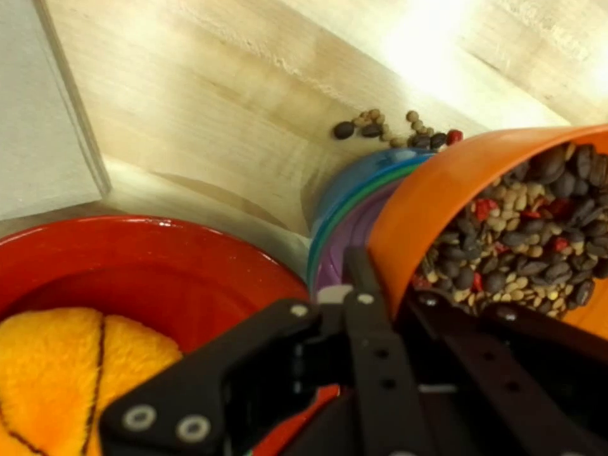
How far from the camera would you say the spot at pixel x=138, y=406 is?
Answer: Approximately 8.4 cm.
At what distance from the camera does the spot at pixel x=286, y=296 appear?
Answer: Approximately 27.3 cm.
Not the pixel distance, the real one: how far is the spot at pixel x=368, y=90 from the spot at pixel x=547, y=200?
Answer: Approximately 10.3 cm.
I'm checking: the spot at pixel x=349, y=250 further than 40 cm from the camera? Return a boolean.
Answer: False
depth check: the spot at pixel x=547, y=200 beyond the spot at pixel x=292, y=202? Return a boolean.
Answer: False
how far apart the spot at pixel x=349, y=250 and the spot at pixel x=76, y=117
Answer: Approximately 14.1 cm.
